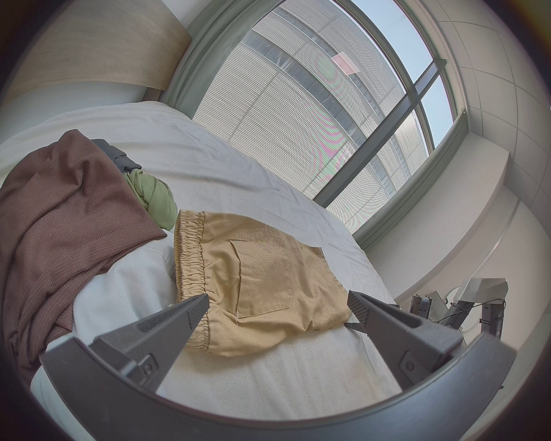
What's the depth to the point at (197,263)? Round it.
Approximately 15 cm
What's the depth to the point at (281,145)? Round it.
Approximately 112 cm
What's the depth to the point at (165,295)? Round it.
Approximately 13 cm
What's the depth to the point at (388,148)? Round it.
Approximately 120 cm
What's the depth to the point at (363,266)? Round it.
Approximately 85 cm
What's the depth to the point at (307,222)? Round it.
Approximately 71 cm
